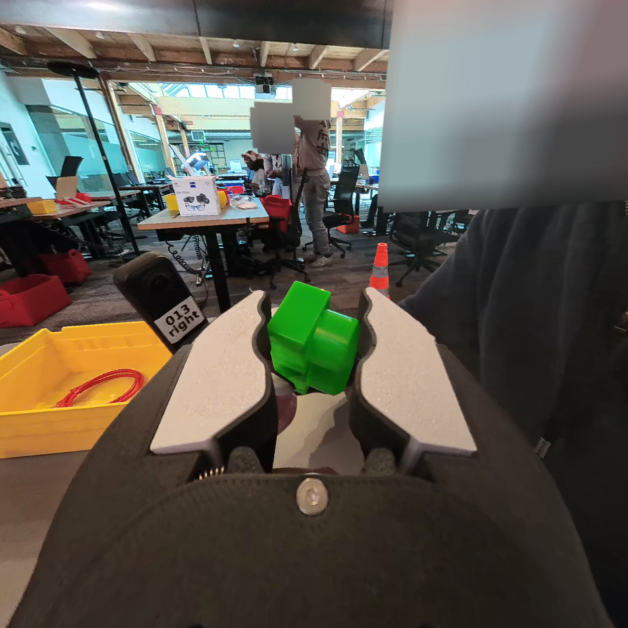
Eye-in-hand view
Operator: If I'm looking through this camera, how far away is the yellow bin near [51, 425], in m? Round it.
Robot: The yellow bin near [51, 425] sits about 0.35m away.
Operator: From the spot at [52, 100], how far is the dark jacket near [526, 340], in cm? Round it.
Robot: I'd say 802cm.
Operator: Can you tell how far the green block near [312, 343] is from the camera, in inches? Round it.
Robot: Its depth is about 5in.
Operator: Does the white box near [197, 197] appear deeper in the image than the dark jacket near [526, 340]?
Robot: yes
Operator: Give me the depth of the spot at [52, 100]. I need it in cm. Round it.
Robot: Somewhere near 494cm.
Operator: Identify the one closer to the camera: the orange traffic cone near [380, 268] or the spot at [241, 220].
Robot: The orange traffic cone near [380, 268], by the look of it.
